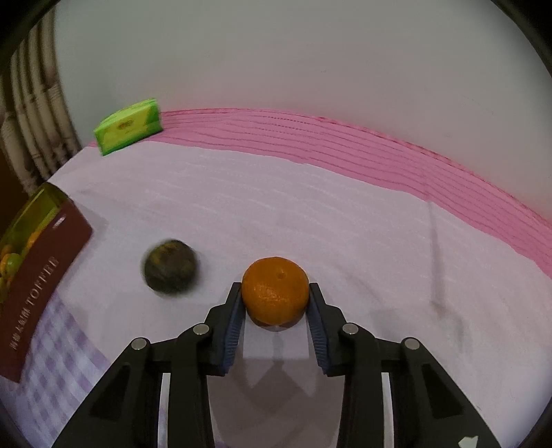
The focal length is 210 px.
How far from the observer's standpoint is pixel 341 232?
0.515ft

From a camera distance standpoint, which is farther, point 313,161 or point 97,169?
point 97,169

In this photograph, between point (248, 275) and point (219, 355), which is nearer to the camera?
point (219, 355)

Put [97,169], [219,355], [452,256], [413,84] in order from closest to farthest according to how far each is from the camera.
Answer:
[219,355], [452,256], [413,84], [97,169]

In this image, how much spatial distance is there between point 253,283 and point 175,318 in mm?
60

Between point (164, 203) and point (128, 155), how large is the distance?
17.4 centimetres

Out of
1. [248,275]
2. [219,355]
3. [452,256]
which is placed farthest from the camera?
[452,256]

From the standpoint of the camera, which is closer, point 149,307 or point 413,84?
point 149,307

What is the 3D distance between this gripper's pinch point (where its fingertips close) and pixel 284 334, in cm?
2.8

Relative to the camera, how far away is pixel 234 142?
0.256 m

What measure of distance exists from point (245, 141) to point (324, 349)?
9.97 inches

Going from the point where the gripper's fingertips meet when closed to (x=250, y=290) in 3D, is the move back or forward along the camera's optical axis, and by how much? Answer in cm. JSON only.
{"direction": "back", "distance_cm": 2.5}

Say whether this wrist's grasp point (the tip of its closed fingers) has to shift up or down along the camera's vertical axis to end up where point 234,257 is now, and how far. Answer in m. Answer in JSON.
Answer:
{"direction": "up", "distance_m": 0.020}

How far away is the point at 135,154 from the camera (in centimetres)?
26.1

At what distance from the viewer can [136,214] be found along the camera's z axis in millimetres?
176

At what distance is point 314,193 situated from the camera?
0.612ft

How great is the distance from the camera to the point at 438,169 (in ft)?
0.741

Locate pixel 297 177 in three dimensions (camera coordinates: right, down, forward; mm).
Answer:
(22, -54, 202)

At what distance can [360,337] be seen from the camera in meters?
0.071

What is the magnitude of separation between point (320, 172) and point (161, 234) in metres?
0.162

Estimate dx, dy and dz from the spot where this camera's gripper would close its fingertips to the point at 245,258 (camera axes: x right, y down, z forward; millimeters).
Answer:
(-21, -19, 14)

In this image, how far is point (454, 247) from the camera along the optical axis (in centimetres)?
14.2

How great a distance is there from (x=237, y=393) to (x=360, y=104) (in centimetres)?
37.2

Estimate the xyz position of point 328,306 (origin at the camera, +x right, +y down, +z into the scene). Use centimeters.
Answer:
(2.6, 3.5, 9.4)

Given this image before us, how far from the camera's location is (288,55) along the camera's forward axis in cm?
24.8

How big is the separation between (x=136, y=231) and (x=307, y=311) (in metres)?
0.156

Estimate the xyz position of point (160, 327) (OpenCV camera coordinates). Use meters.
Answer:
(-0.071, 0.059, 0.110)
